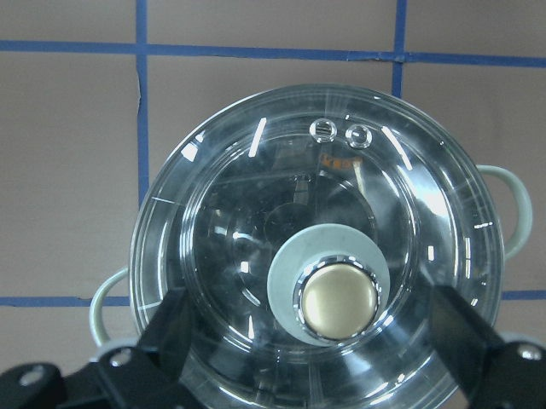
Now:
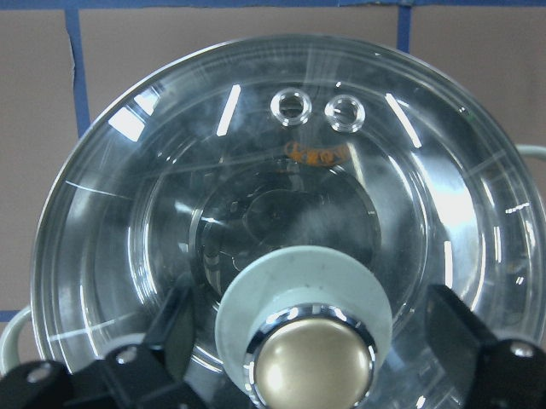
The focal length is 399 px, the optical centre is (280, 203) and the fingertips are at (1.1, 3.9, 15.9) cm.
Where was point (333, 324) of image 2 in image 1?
[351, 268]
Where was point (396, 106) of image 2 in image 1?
[390, 134]
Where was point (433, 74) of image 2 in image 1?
[419, 113]
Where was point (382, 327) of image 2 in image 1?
[384, 283]
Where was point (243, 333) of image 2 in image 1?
[288, 284]
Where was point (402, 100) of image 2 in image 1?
[395, 130]
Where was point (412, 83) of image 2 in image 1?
[403, 119]
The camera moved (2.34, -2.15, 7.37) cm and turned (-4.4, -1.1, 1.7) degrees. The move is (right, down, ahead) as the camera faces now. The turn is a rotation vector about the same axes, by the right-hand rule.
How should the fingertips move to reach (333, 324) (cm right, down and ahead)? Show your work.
Match in image 1: (351, 268)
Lens distortion: small
With the camera's turn undone = (351, 268) rotated by (4.4, 1.1, -1.7) degrees = (360, 235)
Disparity in y = 235 - 324 = -89 px
Pixels from centre = 235 - 203 = 32 px
Depth = (focal length × move down - pixels from centre × move ahead) / disparity = (399 × (-2.15) - 32 × 7.37) / (-89) = (-857.85 - 235.84) / (-89) = -1093.69 / (-89) = 12.3 cm
Right of the camera = (x - centre x) × depth / focal length = (333 - 280) × 12.3 / 399 = 1.6 cm
Down from the camera = (y - centre y) × depth / focal length = (324 - 203) × 12.3 / 399 = 3.7 cm
Offset = (right, down, depth) - fingertips = (1.6, 3.7, 12.3) - (1.1, 3.9, 15.9) = (0.5, -0.2, -3.6) cm
Would the fingertips close on that exact spot? maybe
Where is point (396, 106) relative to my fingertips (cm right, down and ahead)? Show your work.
Match in image 1: (390, 134)
Lens distortion: small
With the camera's turn undone = (390, 134) rotated by (4.4, 1.1, -1.7) degrees = (398, 98)
Disparity in y = 98 - 106 = -8 px, too small to triangulate
Depth ≈ 18.2 cm
Right of the camera = (x - centre x) × depth / focal length = (396 - 280) × 18.2 / 399 = 5.3 cm
Down from the camera = (y - centre y) × depth / focal length = (106 - 203) × 18.2 / 399 = -4.4 cm
Offset = (right, down, depth) - fingertips = (5.3, -4.4, 18.2) - (1.1, 3.9, 15.9) = (4.2, -8.3, 2.3) cm
Would the fingertips close on that exact spot? no
